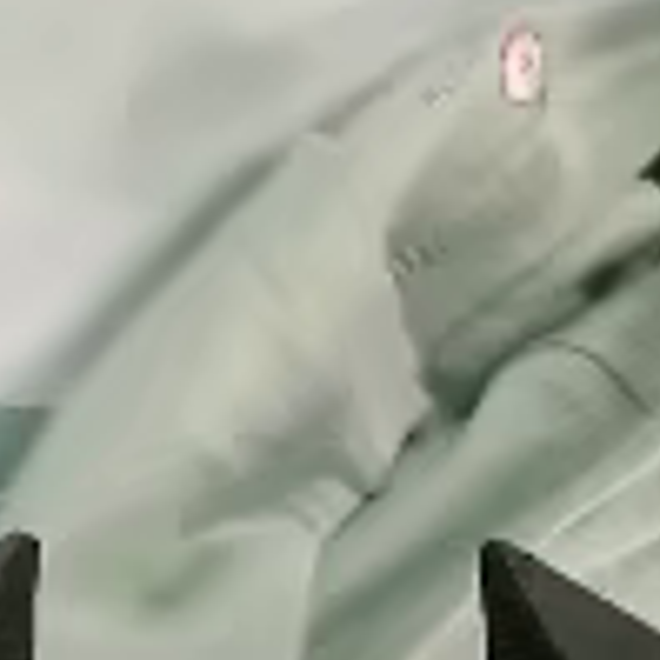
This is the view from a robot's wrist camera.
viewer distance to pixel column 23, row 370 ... 285 millimeters
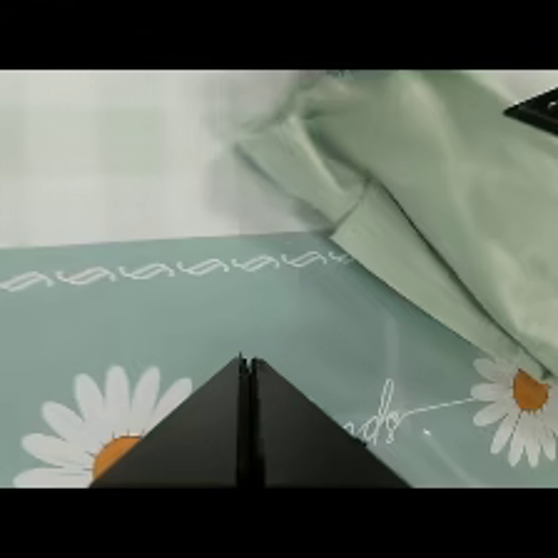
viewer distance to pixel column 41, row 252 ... 333 millimeters
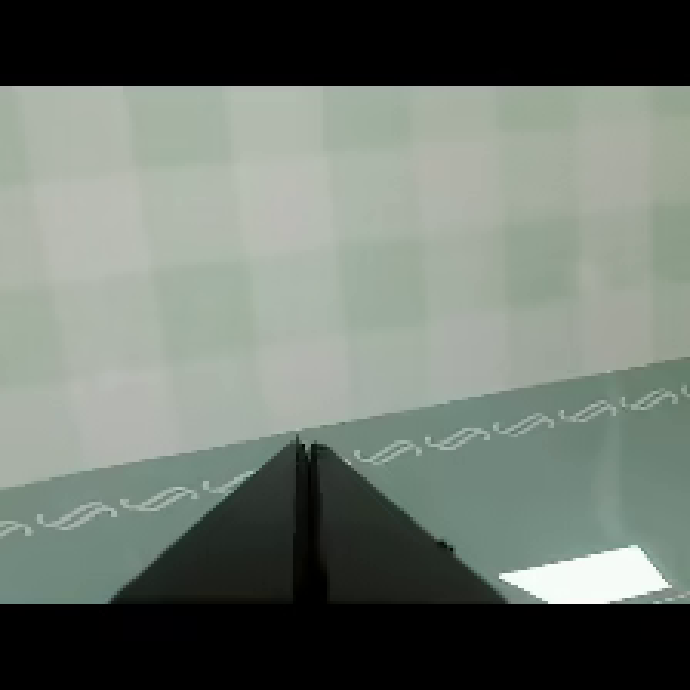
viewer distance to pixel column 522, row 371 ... 352 millimeters
